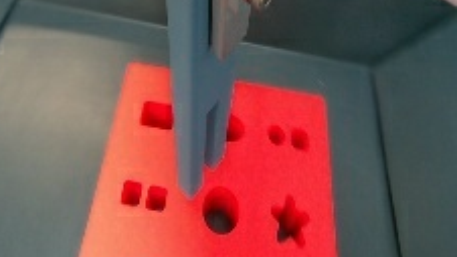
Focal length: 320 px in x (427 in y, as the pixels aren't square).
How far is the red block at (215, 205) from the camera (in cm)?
30.9
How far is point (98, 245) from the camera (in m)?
0.28
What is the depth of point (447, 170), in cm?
32.1
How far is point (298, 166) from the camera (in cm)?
32.3
